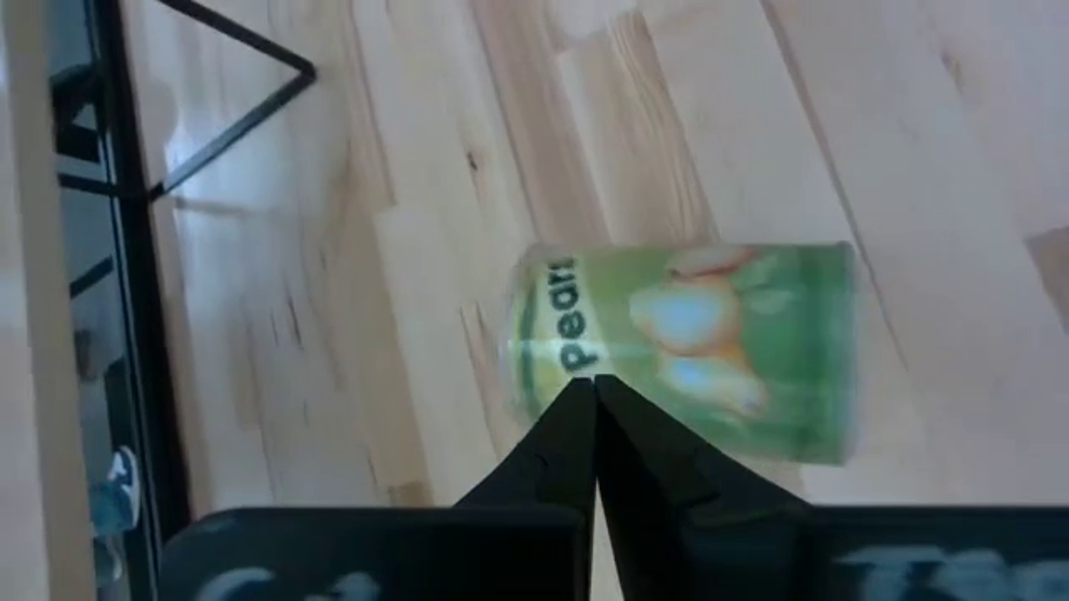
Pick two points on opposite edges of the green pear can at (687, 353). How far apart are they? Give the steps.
True size ≈ 10.9 cm
Endpoints: (501, 353), (854, 353)
Size in the image = 854 - 501 = 353 px
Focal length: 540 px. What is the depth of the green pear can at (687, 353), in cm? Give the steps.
Distance = focal length × true size / size in the image = 540 × 10.9 / 353 = 16.7 cm
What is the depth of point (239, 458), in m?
0.361
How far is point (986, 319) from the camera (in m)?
0.172
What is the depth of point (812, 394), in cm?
14.9
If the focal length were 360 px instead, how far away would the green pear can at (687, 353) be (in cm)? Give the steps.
Distance = focal length × true size / size in the image = 360 × 10.9 / 353 = 11.1 cm
